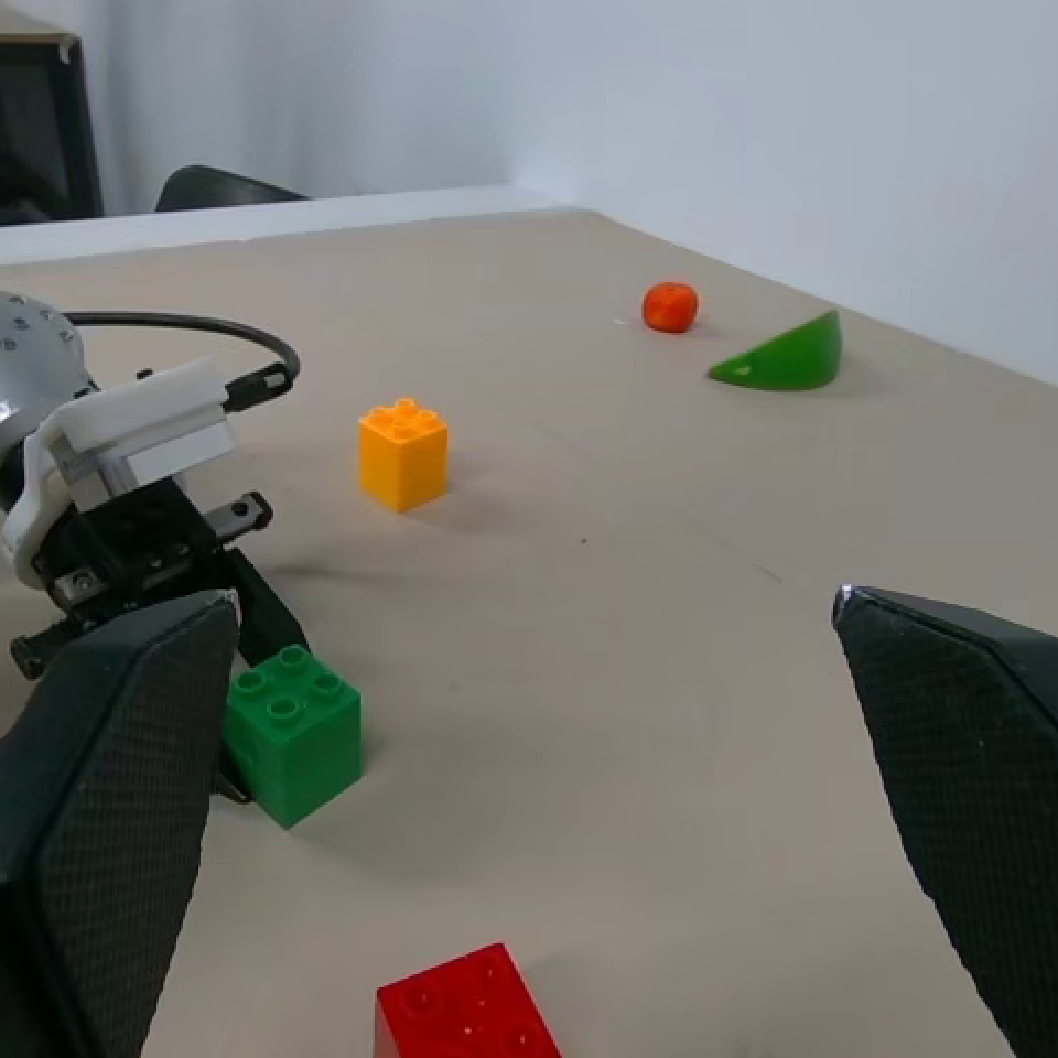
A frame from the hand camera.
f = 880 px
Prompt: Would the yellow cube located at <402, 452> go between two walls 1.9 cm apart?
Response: no

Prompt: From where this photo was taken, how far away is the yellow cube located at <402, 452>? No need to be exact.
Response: 38 cm

